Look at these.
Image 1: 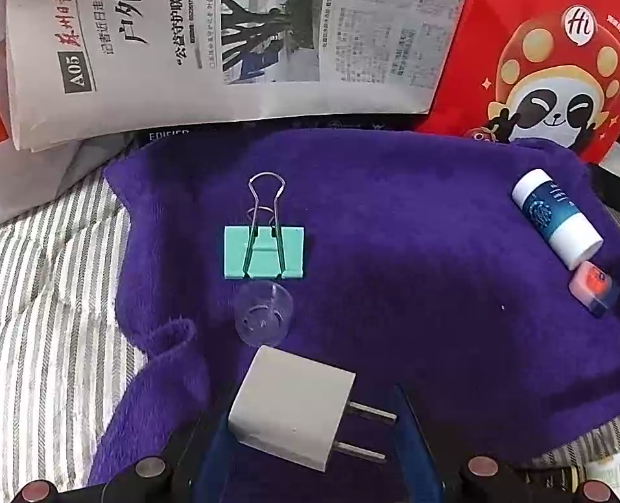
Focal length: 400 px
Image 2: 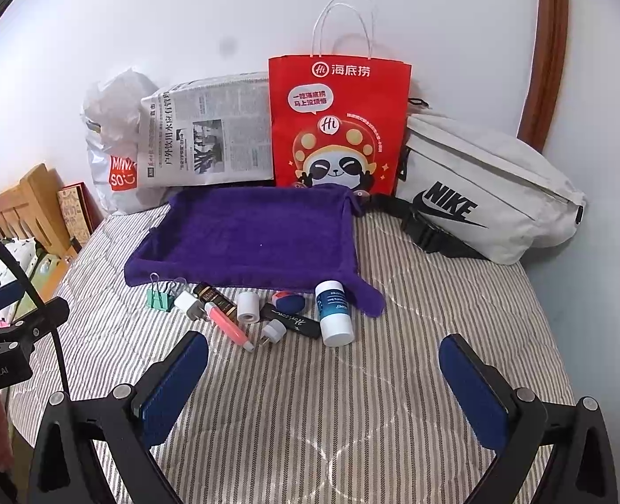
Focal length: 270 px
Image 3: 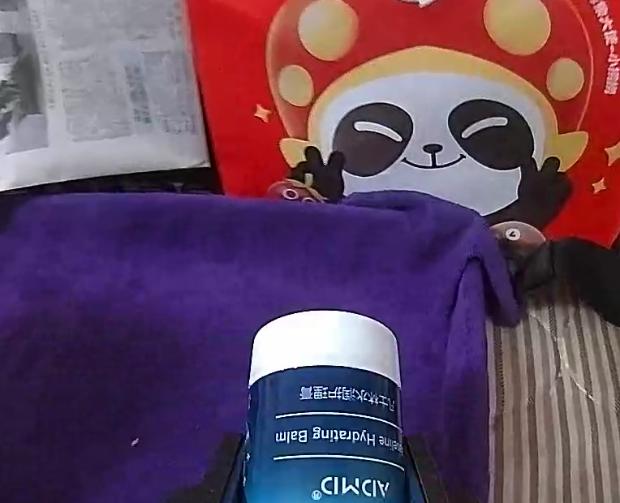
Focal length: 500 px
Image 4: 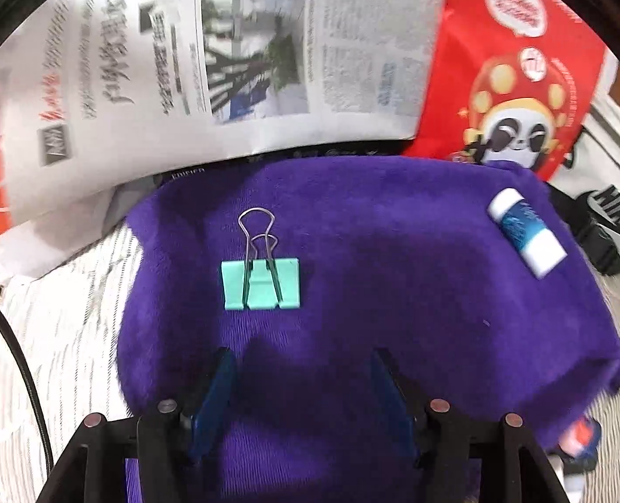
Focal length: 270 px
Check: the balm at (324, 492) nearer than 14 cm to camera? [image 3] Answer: yes
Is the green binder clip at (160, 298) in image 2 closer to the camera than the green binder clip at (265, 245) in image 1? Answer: no
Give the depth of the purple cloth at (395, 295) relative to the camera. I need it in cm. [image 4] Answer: 15.5
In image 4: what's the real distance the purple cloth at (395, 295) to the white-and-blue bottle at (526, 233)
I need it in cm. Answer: 13.1
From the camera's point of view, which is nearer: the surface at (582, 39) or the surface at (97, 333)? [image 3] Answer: surface at (582, 39)
